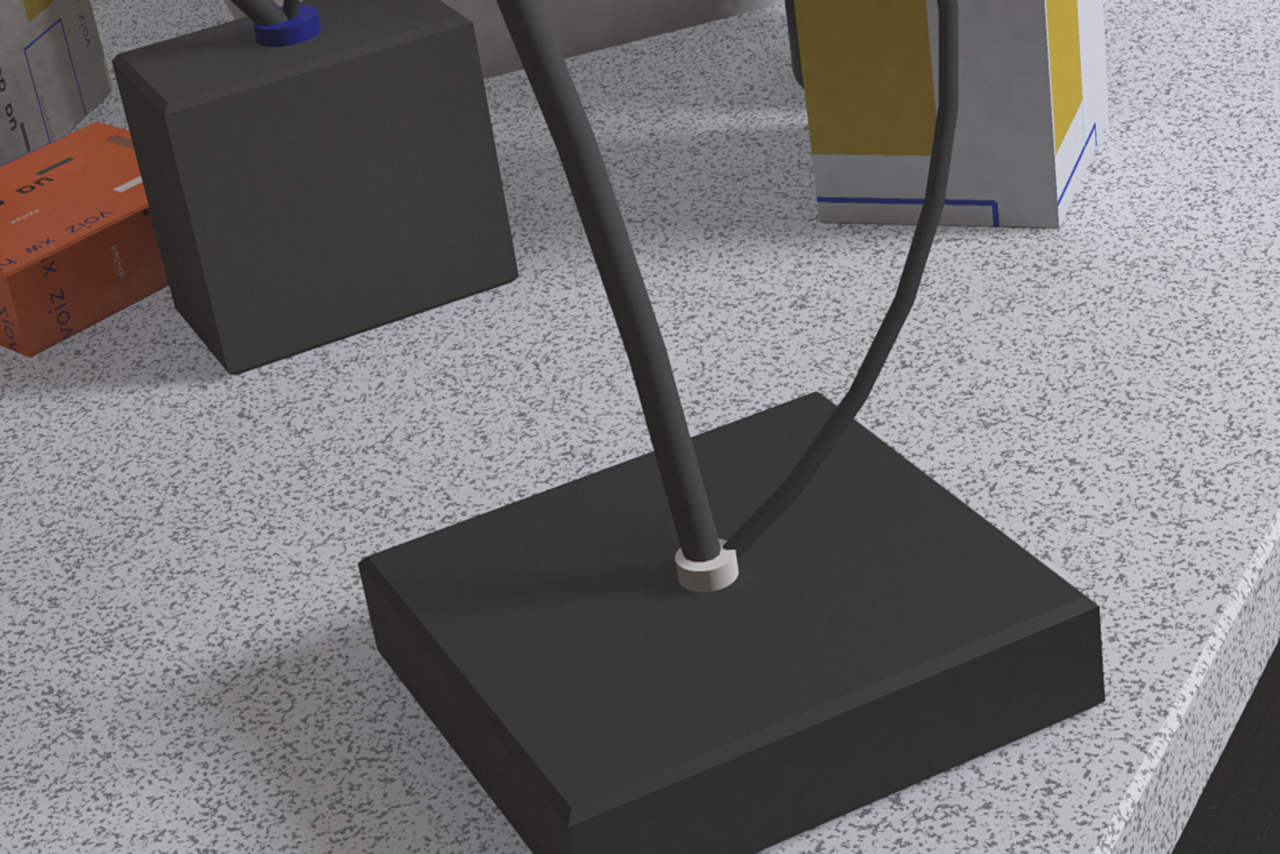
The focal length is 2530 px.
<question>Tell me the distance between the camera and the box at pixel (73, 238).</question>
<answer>0.708 m</answer>
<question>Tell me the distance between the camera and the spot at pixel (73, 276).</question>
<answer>0.709 m</answer>
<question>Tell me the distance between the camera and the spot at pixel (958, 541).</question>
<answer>0.509 m</answer>
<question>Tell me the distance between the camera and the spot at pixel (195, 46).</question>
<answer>0.675 m</answer>
